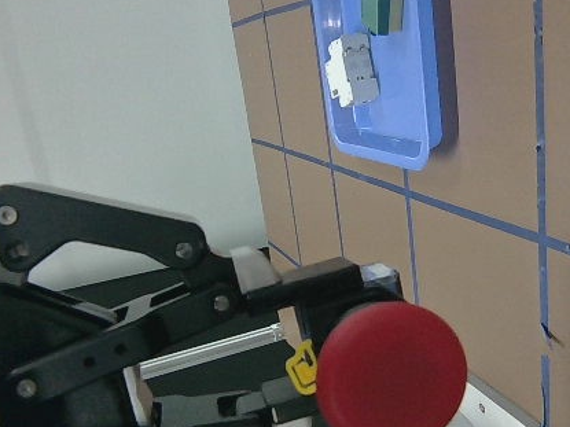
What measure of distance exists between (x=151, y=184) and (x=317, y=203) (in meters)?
0.760

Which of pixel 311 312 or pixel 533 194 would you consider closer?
pixel 311 312

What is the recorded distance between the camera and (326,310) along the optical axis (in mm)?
189

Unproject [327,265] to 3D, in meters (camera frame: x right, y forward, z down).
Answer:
(0.014, 0.200, 0.017)

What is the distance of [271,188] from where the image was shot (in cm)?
133.4

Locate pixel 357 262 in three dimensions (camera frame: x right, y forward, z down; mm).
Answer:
(110, 956, 75)

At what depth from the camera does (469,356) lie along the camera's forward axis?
69.0cm

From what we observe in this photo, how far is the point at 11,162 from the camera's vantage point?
163.6 centimetres

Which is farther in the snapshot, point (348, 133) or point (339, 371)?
point (348, 133)

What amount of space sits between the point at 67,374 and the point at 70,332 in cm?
1.2

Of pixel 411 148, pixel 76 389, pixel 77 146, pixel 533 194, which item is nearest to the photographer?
pixel 76 389

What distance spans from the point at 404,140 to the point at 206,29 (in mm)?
1074

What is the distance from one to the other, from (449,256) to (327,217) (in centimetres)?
37.6

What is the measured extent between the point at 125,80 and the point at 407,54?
1118 millimetres

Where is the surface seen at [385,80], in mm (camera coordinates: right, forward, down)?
(117, 740, -154)

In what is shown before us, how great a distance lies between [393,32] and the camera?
0.696 metres

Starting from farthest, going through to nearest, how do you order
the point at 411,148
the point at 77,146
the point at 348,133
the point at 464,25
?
1. the point at 77,146
2. the point at 348,133
3. the point at 411,148
4. the point at 464,25

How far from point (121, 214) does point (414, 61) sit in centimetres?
54.4

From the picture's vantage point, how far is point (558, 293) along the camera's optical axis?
0.521m

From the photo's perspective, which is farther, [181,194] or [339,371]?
[181,194]

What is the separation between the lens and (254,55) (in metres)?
1.234

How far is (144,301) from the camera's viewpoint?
0.197 meters

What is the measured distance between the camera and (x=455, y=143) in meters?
0.628
